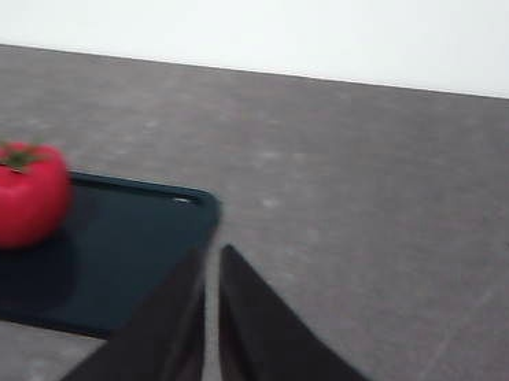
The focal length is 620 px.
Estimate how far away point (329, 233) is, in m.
0.481
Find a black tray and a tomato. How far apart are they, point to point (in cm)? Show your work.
Black tray: at (125, 230), depth ≈ 47.0 cm
Tomato: at (10, 189), depth ≈ 41.4 cm
Difference across the image ≈ 7.9 cm
Depth difference = 47.0 − 41.4 = 5.6 cm
Straight-line distance = √(difference across the image² + depth difference²) = √(7.9² + 5.6²) = 9.7 cm
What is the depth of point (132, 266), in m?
0.433
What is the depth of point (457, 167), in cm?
57.3
